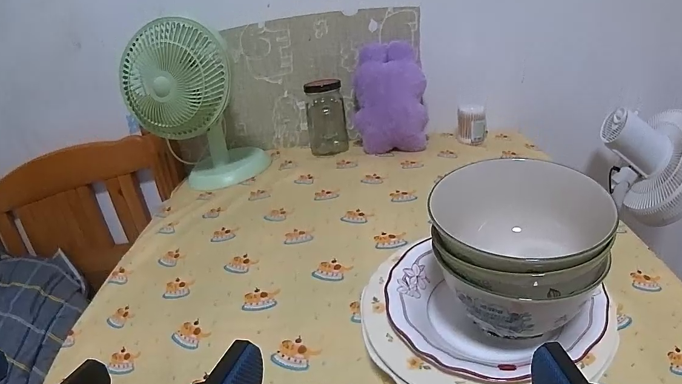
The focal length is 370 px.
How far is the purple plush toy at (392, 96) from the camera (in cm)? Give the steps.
True size ≈ 12.5 cm
Opposite edges: (356, 99), (423, 95)
Size in the image = √((423 - 356)² + (99 - 95)²) = 67 px
Depth = focal length × true size / size in the image = 370 × 12.5 / 67 = 69.0 cm
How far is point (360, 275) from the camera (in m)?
0.388
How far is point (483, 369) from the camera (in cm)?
22.2
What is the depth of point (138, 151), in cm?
68.4
